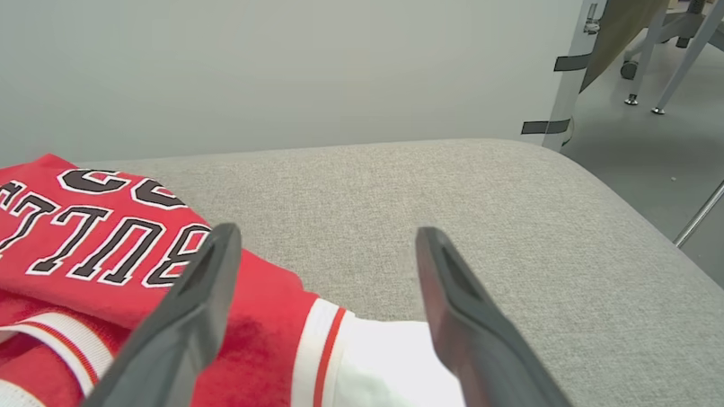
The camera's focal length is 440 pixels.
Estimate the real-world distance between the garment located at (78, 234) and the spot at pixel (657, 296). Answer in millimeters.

Approximately 356 millimeters.

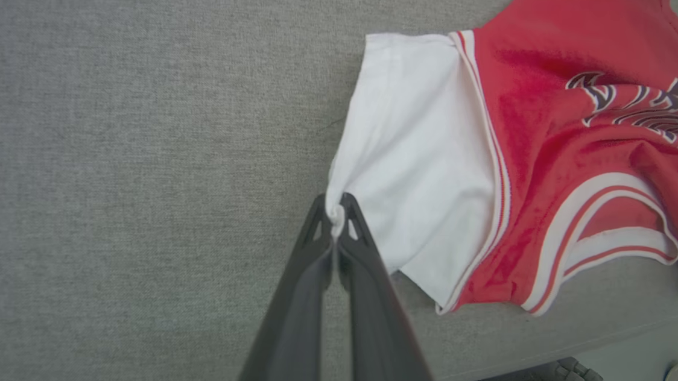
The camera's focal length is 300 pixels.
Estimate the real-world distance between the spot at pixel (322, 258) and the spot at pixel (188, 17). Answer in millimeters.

Approximately 149 millimeters.

